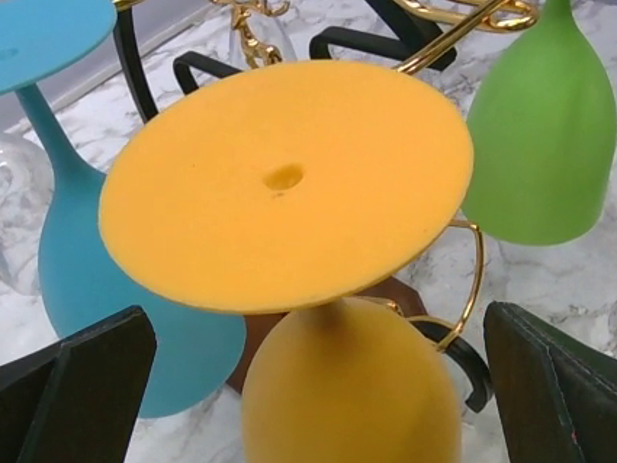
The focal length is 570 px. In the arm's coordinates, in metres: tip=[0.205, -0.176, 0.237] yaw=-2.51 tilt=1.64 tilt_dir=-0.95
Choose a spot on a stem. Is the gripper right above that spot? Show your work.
Stem: at (558, 5)
Going straight down, the gripper lands at: (317, 316)
Error right in the image ~ 0.104 m
Error up in the image ~ 0.159 m
Image right, in the arm's axes = (cos(yaw), sin(yaw)) = (cos(-2.51), sin(-2.51)) = (-0.807, -0.590)
Image up, in the arm's axes = (-sin(yaw), cos(yaw)) = (0.590, -0.807)
Move = error right * image right + error up * image up = 0.104 * (-0.807, -0.590) + 0.159 * (0.590, -0.807) = (0.010, -0.190) m
New position = tip + move = (0.205, -0.176) + (0.010, -0.190) = (0.215, -0.366) m
Distance to move = sqrt(0.010**2 + (-0.190)**2) = 0.190 m
Lined up (within 0.02 m)? 0.190 >= 0.02, so no
